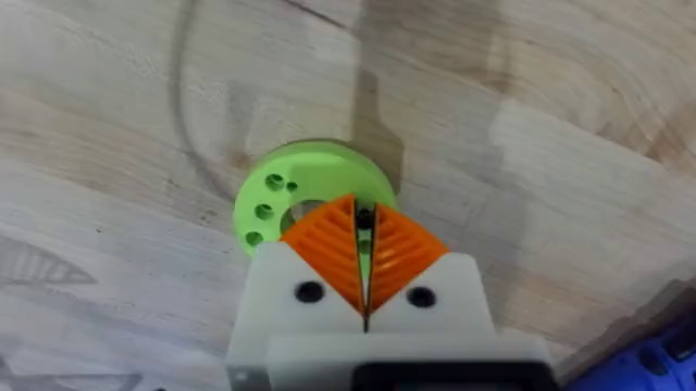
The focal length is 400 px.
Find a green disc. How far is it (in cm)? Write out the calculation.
Location: (312, 169)
Opposite edges: (234, 210), (375, 165)
Span in the image = sqrt((375 - 234)^2 + (210 - 165)^2) = 148 px
True span: about 7.7 cm
Distance = focal length * true span / span in the image = 400 * 7.7 / 148 = 20.8 cm
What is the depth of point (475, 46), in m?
0.18
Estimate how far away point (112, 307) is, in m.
0.27
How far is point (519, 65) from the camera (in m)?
0.19
